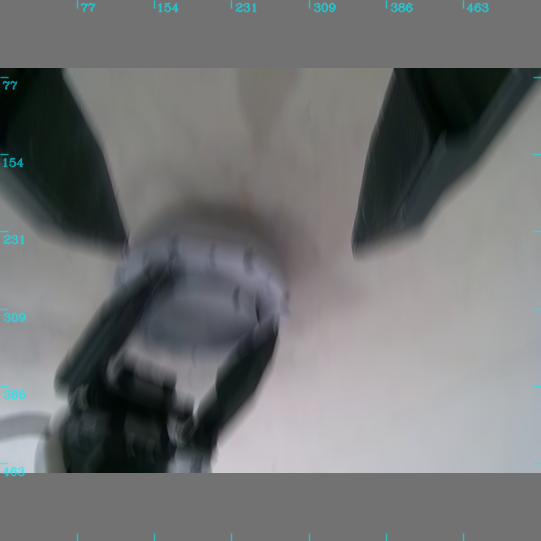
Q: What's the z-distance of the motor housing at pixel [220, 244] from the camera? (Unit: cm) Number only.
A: 15.3
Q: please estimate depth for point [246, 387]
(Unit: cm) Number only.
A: 17.6
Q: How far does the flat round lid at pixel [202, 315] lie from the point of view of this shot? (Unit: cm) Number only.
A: 17.2
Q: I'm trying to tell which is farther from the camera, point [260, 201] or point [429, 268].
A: point [429, 268]
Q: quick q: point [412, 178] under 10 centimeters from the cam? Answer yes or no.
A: Yes.
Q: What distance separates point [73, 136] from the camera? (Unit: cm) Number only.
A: 7.4
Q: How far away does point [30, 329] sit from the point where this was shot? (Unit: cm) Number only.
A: 24.1
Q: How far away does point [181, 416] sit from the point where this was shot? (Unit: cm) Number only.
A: 18.3
